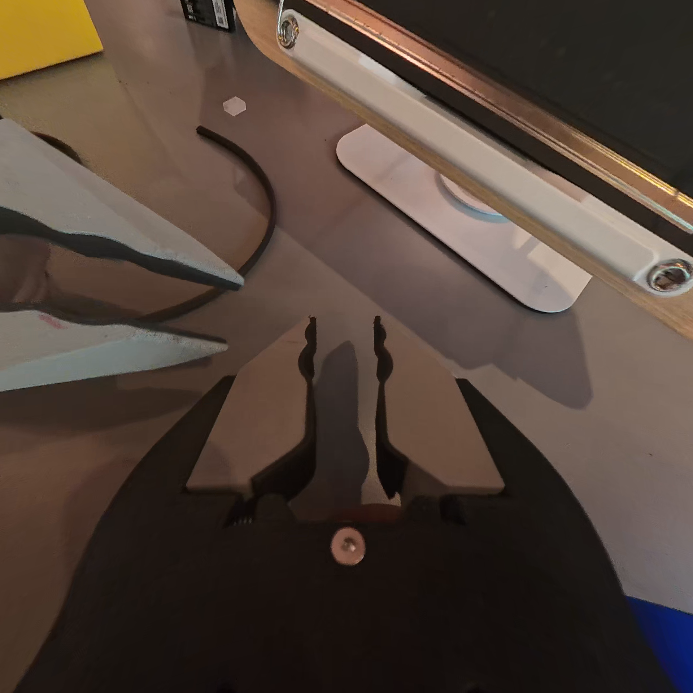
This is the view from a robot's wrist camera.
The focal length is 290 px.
distance camera to pixel 369,27:
13.1 cm
excess range of the counter @ 375,284 relative to pixel 175,272:
11.1 cm
range to pixel 157,293:
17.7 cm
pixel 595,56-to-pixel 90,121 depth gap:
12.2 cm
pixel 631,519 camera depth:
15.8 cm
depth of pixel 51,126:
21.9 cm
